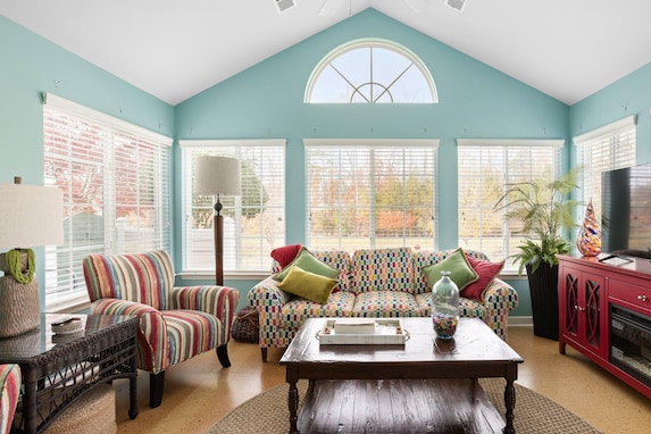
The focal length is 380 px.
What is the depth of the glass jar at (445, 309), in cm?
219.1
